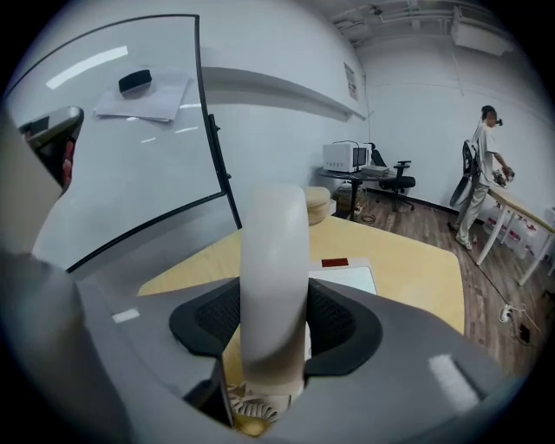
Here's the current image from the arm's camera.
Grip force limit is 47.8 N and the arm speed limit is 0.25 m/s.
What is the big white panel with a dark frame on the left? It is a whiteboard.
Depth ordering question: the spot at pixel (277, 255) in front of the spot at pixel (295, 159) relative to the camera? yes
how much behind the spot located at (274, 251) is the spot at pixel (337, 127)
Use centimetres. 137.9
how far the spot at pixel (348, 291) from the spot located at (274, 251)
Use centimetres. 5.2
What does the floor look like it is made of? Wood or wood-look planks
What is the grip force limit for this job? 47.8 N
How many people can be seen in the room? One person
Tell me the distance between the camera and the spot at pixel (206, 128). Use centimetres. 40.2
